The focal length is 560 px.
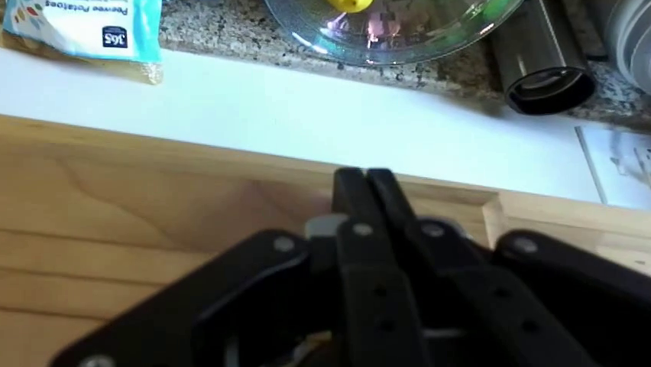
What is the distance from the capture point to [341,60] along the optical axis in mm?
691

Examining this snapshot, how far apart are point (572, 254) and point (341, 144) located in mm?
541

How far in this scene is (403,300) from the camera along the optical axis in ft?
0.32

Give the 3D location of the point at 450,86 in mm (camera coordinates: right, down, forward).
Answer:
(159, -125, 735)

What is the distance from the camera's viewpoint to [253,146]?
629 mm

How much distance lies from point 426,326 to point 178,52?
63.0 centimetres

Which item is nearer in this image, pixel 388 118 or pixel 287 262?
pixel 287 262

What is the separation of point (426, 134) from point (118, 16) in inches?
15.29

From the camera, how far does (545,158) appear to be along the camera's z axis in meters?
0.72

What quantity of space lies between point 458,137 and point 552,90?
125 mm

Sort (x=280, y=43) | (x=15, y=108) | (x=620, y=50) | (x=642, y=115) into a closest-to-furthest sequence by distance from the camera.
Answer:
(x=15, y=108)
(x=620, y=50)
(x=280, y=43)
(x=642, y=115)

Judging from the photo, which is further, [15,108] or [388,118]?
[388,118]

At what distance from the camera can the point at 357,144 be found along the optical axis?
667 millimetres

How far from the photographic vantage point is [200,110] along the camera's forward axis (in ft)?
2.10

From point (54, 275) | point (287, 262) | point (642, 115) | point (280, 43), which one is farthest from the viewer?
point (642, 115)

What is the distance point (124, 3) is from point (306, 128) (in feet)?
0.82

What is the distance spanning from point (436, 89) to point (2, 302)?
0.64 m

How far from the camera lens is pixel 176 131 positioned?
61.6 cm

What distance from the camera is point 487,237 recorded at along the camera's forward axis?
0.22 meters

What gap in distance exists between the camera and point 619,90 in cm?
79.1

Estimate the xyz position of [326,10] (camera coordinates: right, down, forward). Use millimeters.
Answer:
(1, -203, 654)

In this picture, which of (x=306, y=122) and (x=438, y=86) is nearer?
(x=306, y=122)

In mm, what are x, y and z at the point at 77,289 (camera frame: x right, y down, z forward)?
(-79, 34, 172)
